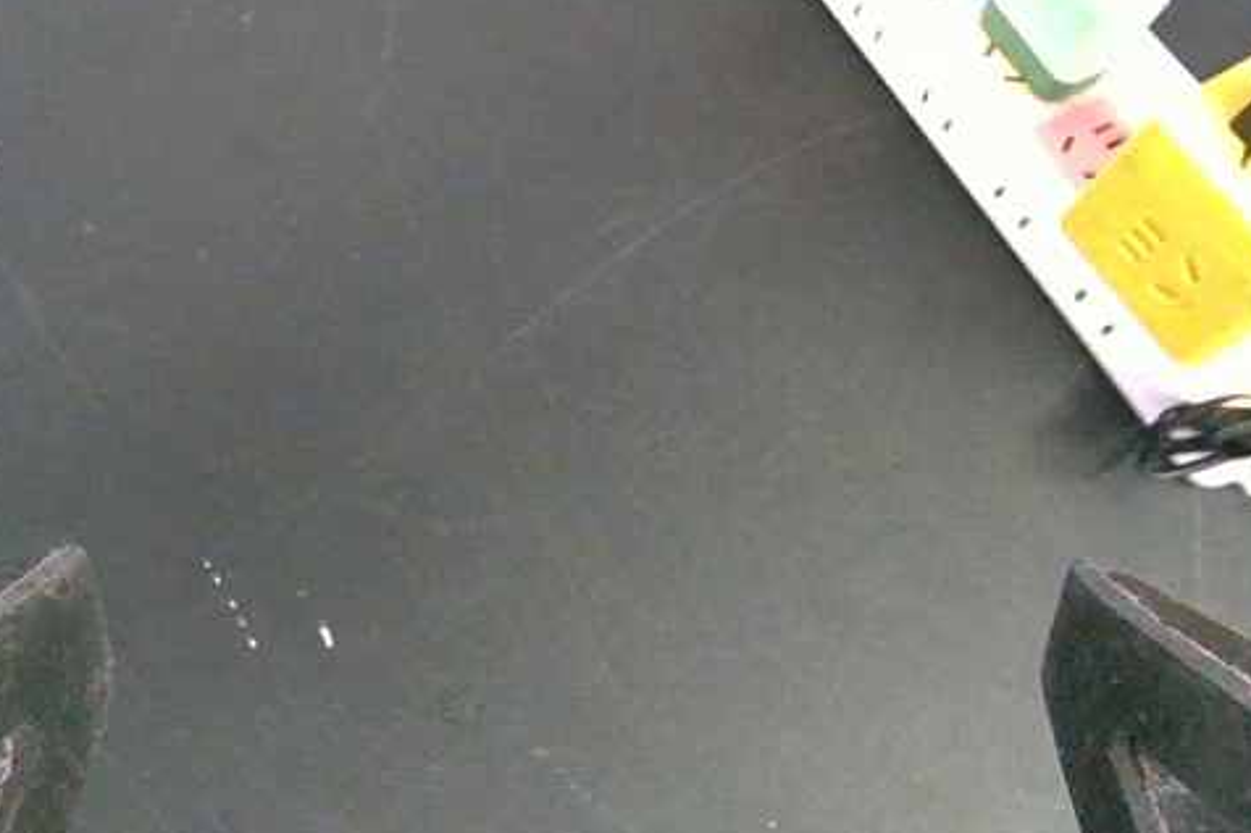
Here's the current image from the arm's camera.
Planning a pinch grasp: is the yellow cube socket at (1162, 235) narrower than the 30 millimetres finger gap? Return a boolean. false
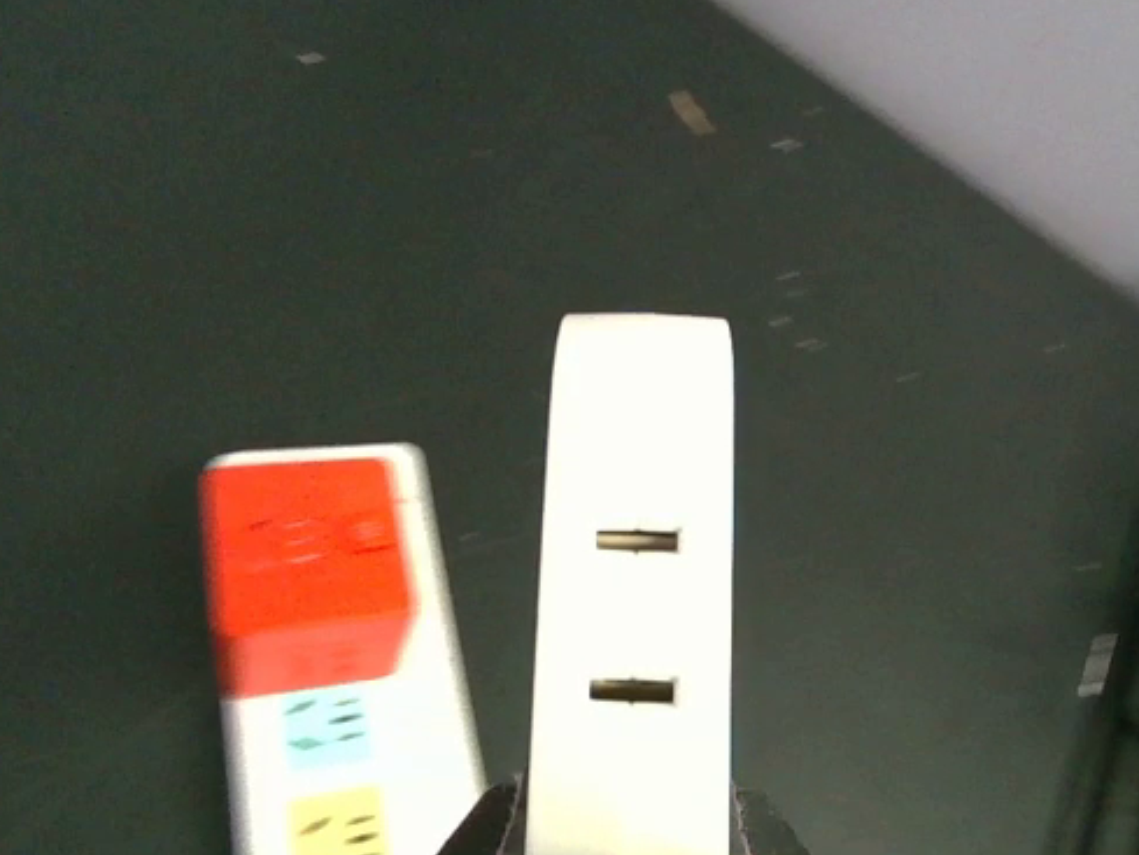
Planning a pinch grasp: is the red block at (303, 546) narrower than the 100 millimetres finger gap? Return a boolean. true
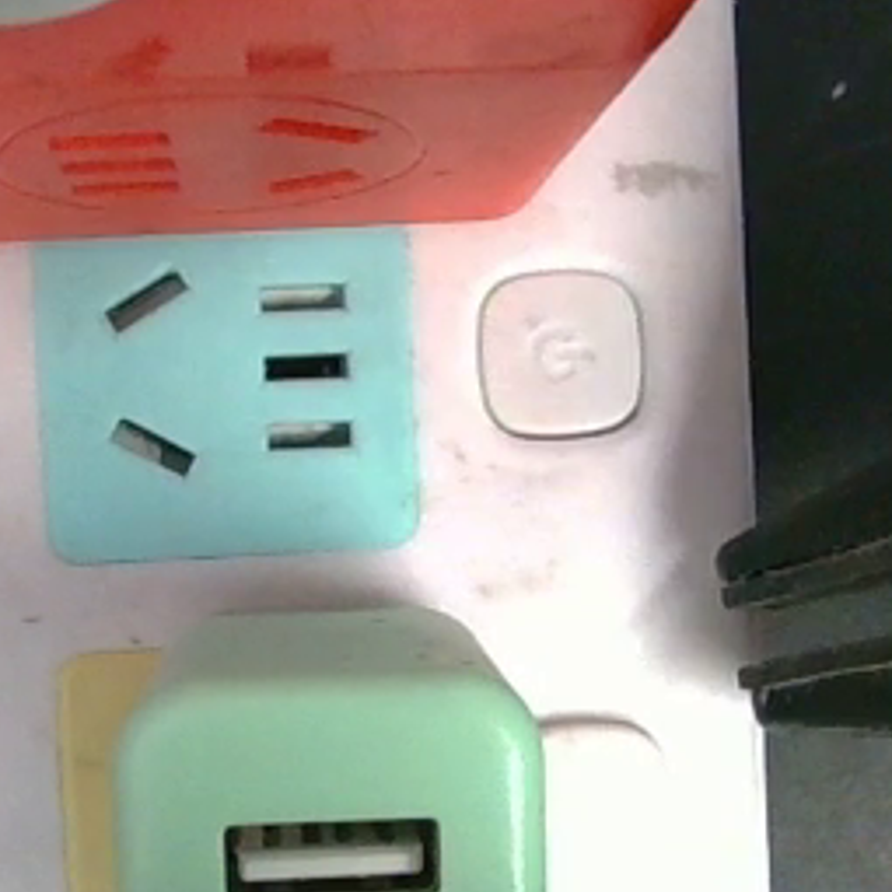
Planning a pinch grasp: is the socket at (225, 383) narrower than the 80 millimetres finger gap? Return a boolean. true
